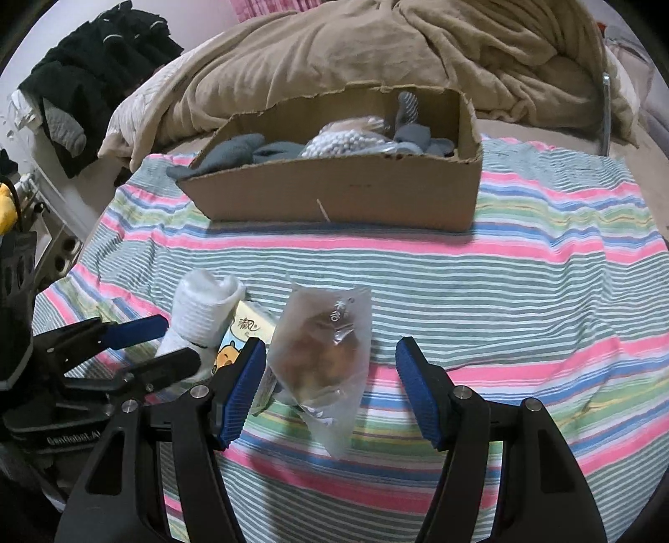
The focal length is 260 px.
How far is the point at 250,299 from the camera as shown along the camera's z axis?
0.185 m

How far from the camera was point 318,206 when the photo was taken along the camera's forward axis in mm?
190

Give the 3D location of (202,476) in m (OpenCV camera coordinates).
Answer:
(-0.031, 0.048, 0.041)

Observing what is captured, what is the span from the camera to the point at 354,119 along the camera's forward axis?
0.719ft

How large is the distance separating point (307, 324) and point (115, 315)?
224mm

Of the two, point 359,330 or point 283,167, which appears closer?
point 359,330

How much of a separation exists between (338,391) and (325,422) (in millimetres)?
18

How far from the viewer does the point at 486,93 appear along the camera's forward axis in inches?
10.87

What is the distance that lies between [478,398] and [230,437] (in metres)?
0.082

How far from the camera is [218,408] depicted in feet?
0.224

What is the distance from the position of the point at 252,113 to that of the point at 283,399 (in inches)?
11.43

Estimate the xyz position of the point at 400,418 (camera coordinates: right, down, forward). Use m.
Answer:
(0.040, 0.084, 0.129)

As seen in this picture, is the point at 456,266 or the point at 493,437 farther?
the point at 456,266

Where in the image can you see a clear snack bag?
(322,364)

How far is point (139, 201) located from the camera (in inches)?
13.49

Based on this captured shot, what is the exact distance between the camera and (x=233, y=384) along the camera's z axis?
0.080m

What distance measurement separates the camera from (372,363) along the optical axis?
151mm

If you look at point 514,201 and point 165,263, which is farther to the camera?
point 165,263

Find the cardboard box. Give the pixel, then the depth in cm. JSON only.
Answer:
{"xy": [347, 196], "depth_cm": 17.2}
